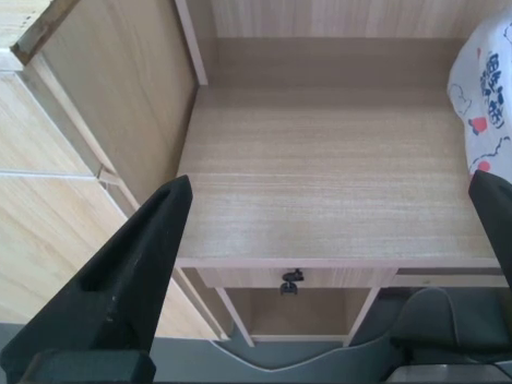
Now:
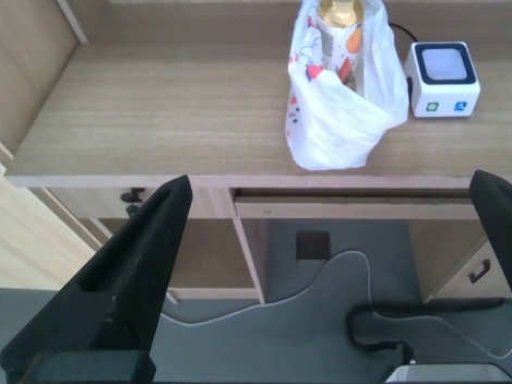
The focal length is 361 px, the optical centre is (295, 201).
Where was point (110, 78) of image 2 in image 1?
[246, 129]
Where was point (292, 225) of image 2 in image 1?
hidden
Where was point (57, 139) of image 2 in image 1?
[208, 209]
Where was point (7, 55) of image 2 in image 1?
[151, 112]
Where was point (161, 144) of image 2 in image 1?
[330, 217]
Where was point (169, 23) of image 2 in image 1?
[291, 61]
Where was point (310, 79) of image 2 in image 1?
out of view
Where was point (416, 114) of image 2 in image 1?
out of view
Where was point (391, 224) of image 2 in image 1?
hidden
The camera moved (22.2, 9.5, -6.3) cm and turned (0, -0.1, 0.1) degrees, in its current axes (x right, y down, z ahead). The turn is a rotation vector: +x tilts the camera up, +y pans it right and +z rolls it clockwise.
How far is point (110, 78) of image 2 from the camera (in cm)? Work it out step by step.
In image 1: (246, 129)
Lens distortion: small
Without the rotation = (246, 129) rotated by (0, 0.1, -0.1) degrees = (247, 129)
Shift in x = 247 - 110 = 137 px
Pixels from centre = 247 - 295 = -48 px
Depth = (focal length · move right - pixels from centre · move ahead) / shift = (361 · 22.2 - (-48) · (-6.3)) / 137 = (8014.2 - 302.4) / 137 = 7711.8 / 137 = 56.3 cm
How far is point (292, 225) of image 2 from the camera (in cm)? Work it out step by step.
In image 1: hidden, so can't triangulate
Estimated depth ≈ 113.2 cm
